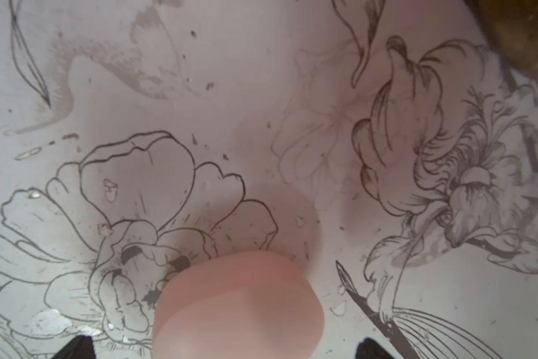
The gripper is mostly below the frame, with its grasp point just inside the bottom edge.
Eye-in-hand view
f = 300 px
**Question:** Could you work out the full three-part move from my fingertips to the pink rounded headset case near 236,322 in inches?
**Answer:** right: 0.1 inches / up: 0.3 inches / forward: 0.2 inches

